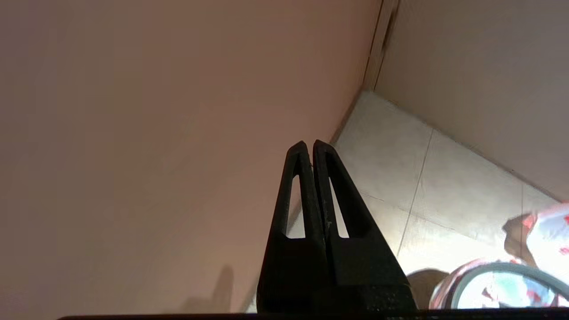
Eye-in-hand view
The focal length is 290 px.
How much extra depth does the spot at (559, 244) have over the spot at (108, 74)?
A: 177 mm
B: 303 mm
C: 519 mm
C
Depth-wise, the spot at (87, 148) or the spot at (19, 59): which comes first?
A: the spot at (19, 59)
B: the spot at (87, 148)
A
Range to the spot at (48, 150)?
A: 42 mm
B: 172 mm
C: 346 mm
D: 85 mm
B
How far is the spot at (403, 216) from where the picture was taken?
A: 3781 mm
B: 865 mm
C: 414 mm
D: 1809 mm
B
Length of the straight line joining the spot at (108, 74) and the spot at (48, 150)?
A: 59 mm
B: 141 mm
C: 91 mm
A
How far back from the lens is the spot at (558, 51)?
A: 413 mm
B: 691 mm
C: 1154 mm
B
Judging from the image, how far is the spot at (559, 244) from the spot at (19, 59)?
A: 1019 mm
B: 1904 mm
C: 3556 mm
D: 546 mm
A
